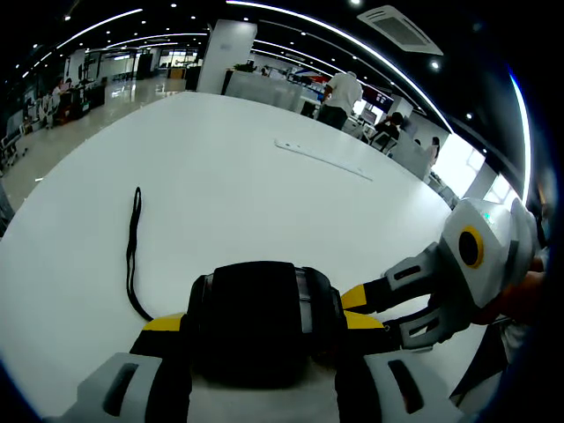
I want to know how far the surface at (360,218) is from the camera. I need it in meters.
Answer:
0.274 meters
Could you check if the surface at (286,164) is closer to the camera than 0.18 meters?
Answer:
no
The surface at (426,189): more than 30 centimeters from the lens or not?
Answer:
yes
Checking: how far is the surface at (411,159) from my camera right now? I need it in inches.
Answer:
39.2 inches
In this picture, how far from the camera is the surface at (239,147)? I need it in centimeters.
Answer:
32.1 centimeters
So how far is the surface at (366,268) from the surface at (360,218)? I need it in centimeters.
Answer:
9.7 centimeters
